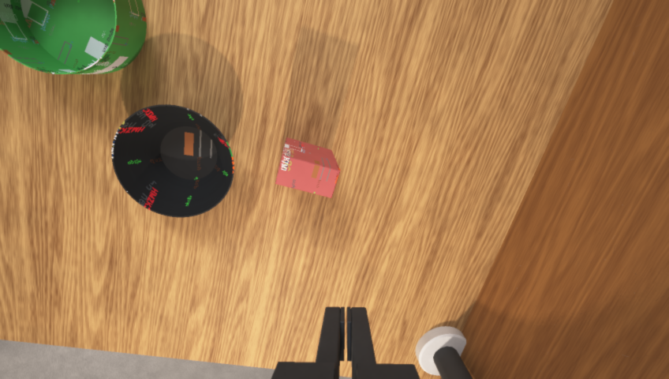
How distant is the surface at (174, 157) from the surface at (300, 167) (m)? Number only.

0.183

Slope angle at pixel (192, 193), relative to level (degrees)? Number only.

60

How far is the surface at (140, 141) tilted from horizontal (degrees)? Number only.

60

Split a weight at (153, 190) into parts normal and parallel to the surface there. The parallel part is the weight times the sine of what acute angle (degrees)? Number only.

61

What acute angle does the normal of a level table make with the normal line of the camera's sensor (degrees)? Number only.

20

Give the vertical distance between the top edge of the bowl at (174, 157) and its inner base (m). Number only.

0.051

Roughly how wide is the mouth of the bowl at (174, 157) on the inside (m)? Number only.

0.125

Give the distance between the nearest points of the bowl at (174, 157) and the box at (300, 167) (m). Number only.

0.049

